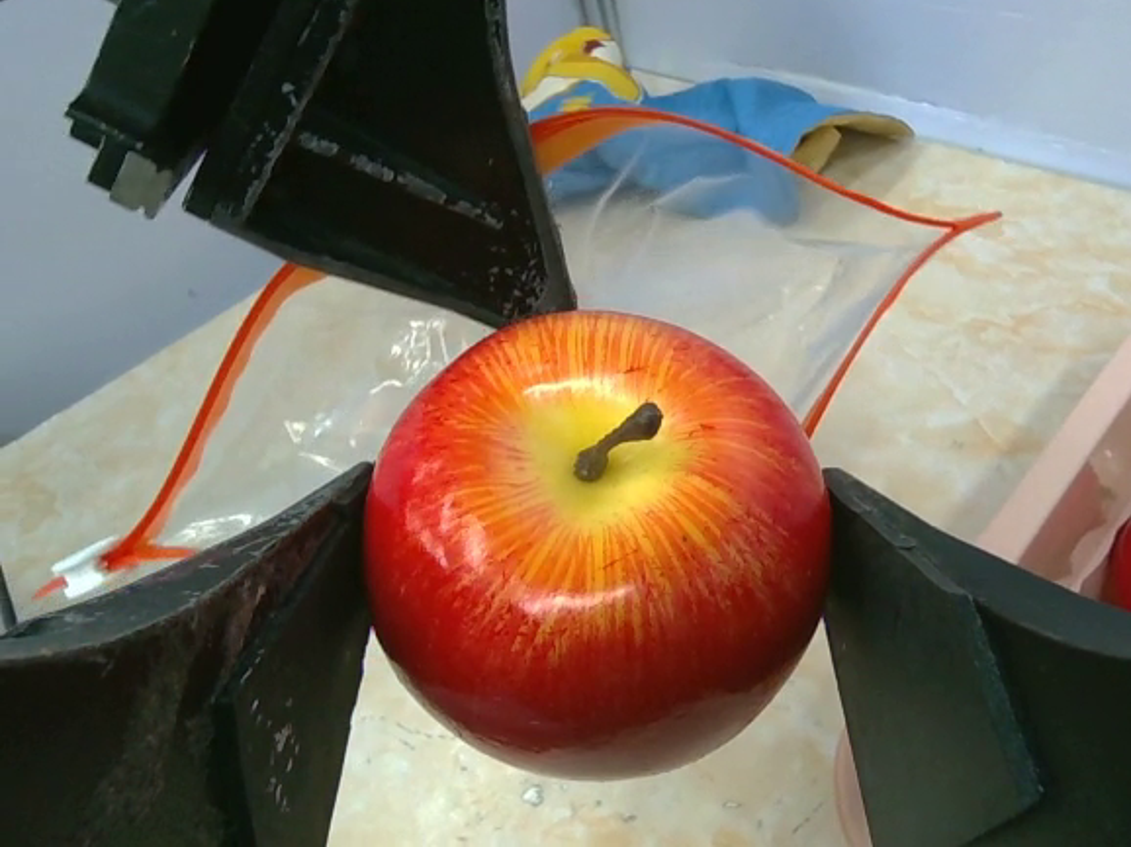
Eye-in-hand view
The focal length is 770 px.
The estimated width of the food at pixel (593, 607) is 69mm.
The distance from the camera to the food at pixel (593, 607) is 98mm.
